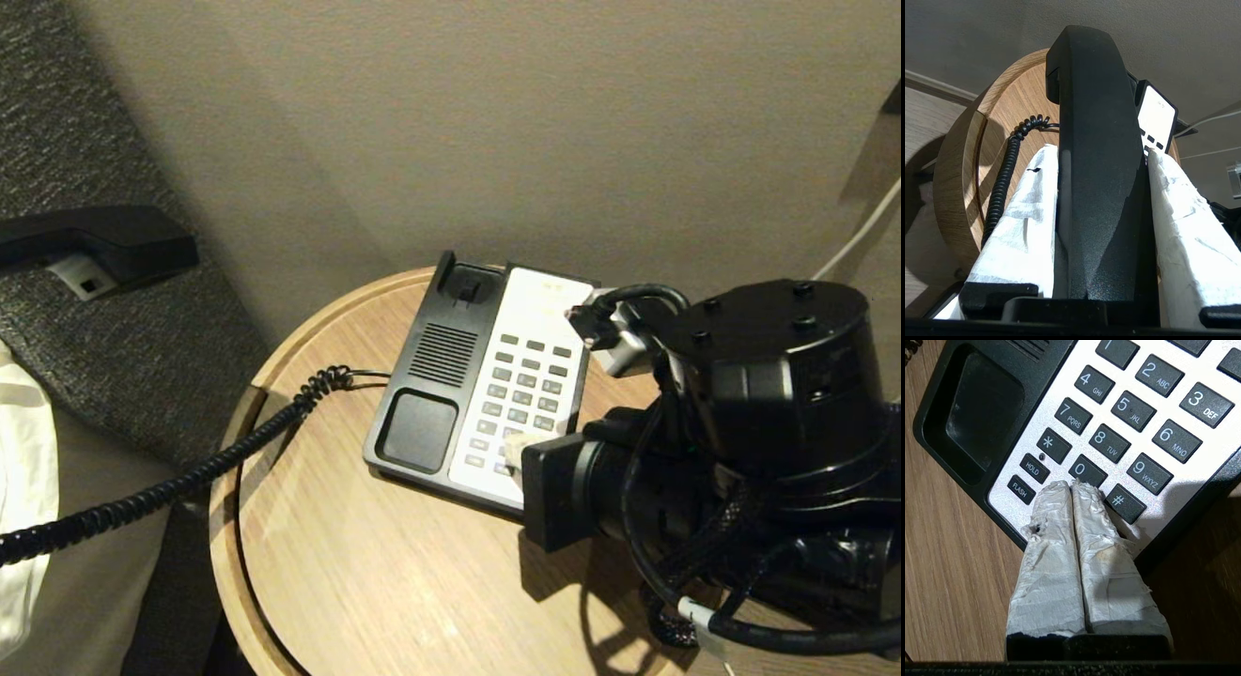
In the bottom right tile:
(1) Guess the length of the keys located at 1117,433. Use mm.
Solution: 16
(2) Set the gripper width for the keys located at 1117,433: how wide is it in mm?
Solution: 10
